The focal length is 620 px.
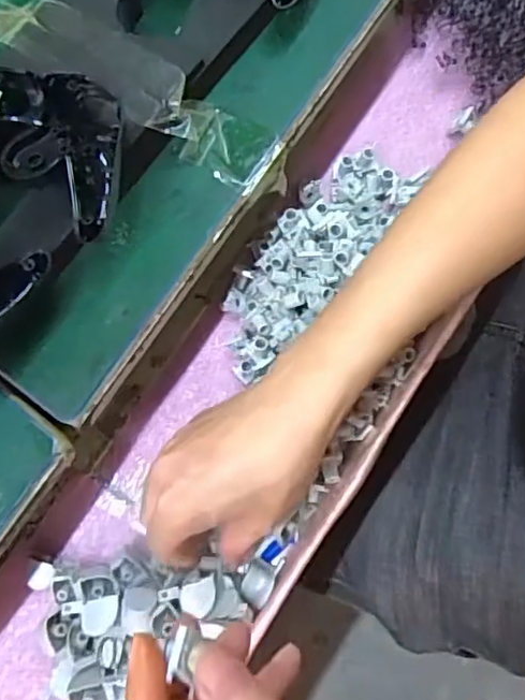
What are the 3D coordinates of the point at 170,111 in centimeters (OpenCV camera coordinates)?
(-5.7, -14.9, 36.7)

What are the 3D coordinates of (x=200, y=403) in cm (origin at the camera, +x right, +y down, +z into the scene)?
(-4.7, 3.8, 46.0)

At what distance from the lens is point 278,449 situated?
13.63 inches

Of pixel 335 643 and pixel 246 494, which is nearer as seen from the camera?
pixel 246 494

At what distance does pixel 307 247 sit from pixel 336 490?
16.8 cm

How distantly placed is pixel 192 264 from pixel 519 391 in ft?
0.898

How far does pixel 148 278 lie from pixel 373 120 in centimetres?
24.1

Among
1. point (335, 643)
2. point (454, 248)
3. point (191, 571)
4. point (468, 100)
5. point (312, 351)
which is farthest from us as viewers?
point (335, 643)

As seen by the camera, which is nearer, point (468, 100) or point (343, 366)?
point (343, 366)

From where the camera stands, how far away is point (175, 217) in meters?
0.388

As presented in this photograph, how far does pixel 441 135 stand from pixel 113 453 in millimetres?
356

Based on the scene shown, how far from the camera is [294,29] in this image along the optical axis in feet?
1.317

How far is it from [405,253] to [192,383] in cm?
20.4

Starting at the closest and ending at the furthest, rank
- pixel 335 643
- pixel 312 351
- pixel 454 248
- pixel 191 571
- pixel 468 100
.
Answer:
1. pixel 454 248
2. pixel 312 351
3. pixel 191 571
4. pixel 468 100
5. pixel 335 643

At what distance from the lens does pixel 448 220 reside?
317 mm

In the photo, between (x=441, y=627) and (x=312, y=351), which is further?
(x=441, y=627)

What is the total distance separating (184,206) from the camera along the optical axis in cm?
38.8

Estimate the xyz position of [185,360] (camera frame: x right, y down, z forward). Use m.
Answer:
(-0.059, 0.007, 0.470)

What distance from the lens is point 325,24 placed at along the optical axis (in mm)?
405

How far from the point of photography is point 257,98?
39.8 centimetres

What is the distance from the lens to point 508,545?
462mm

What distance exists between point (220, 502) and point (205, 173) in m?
0.203

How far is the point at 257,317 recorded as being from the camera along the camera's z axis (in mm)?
446
